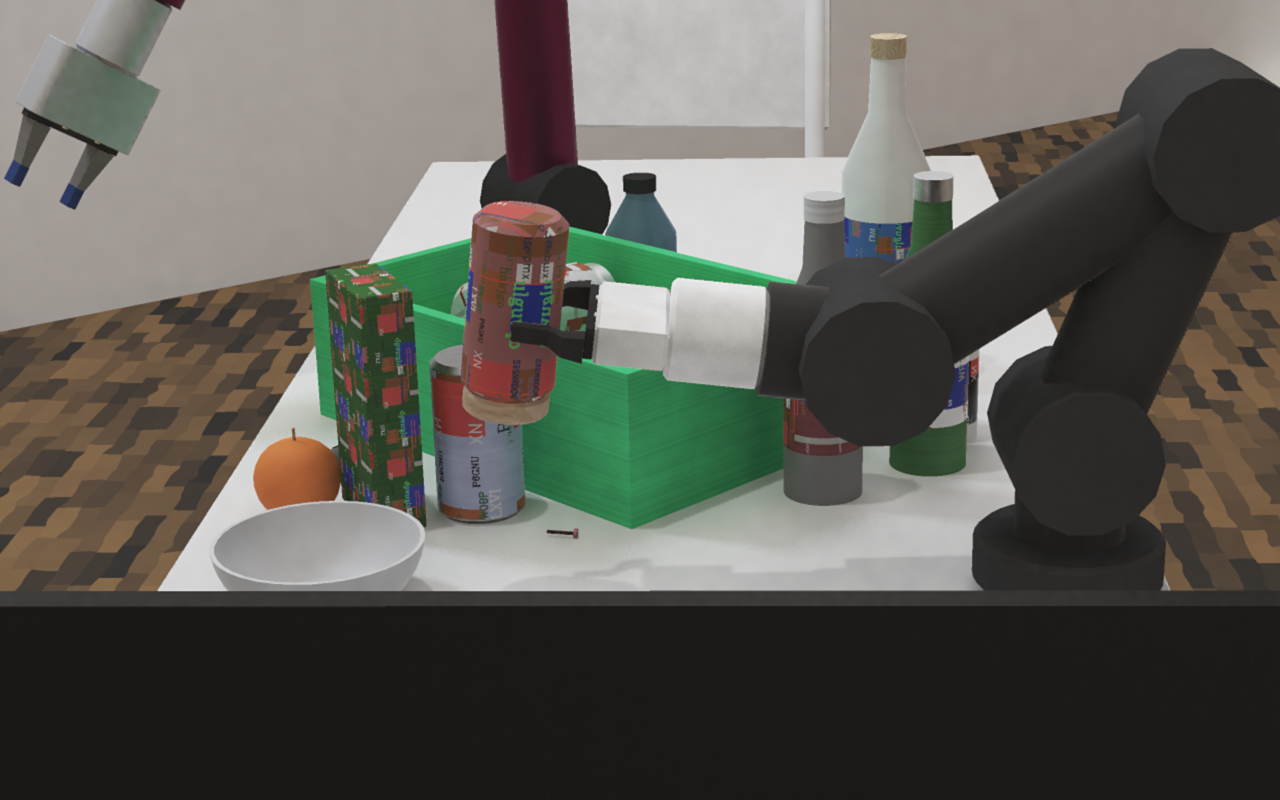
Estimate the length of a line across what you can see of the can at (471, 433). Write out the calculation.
Real size ≈ 6.5 cm
Endpoints: (433, 436), (521, 431)
Size in the image = √((521 − 433)² + (436 − 431)²) = 88 px
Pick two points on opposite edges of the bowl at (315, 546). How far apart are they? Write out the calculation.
Real size ≈ 14.3 cm
Endpoints: (210, 546), (423, 546)
Size in the image = 423 − 210 = 213 px
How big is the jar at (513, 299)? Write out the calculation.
Real size ≈ 14.5 cm
Endpoints: (502, 423), (523, 202)
Size in the image = √((523 − 502)² + (423 − 202)²) = 222 px
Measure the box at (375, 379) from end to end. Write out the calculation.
Real size ≈ 17.8 cm
Endpoints: (367, 264), (385, 505)
Size in the image = √((385 − 367)² + (505 − 264)²) = 242 px
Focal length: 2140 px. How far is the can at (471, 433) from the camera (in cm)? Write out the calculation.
Depth = focal length × real size / size in the image = 2140 × 6.5 / 88 = 158.1 cm
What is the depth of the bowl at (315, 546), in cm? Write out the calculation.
Depth = focal length × real size / size in the image = 2140 × 14.3 / 213 = 143.7 cm
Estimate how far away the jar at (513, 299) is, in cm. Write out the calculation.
Depth = focal length × real size / size in the image = 2140 × 14.5 / 222 = 139.8 cm
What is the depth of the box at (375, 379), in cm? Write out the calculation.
Depth = focal length × real size / size in the image = 2140 × 17.8 / 242 = 157.4 cm
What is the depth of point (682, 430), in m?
1.58
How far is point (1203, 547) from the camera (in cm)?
302.3
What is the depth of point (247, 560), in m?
1.47
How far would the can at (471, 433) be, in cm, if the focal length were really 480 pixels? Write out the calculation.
Depth = focal length × real size / size in the image = 480 × 6.5 / 88 = 35.5 cm
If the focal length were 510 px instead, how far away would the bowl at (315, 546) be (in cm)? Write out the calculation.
Depth = focal length × real size / size in the image = 510 × 14.3 / 213 = 34.2 cm
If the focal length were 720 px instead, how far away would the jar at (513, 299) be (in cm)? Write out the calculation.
Depth = focal length × real size / size in the image = 720 × 14.5 / 222 = 47.0 cm
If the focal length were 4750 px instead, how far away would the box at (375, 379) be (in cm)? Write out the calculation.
Depth = focal length × real size / size in the image = 4750 × 17.8 / 242 = 349.4 cm
